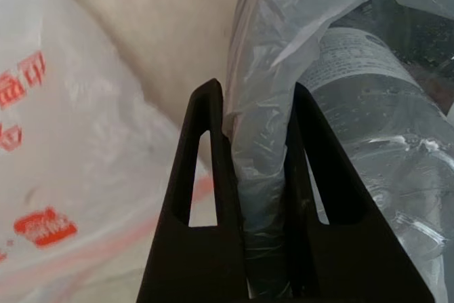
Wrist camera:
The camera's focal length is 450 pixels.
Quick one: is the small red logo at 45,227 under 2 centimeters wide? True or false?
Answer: false
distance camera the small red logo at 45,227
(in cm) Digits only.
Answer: 33.5
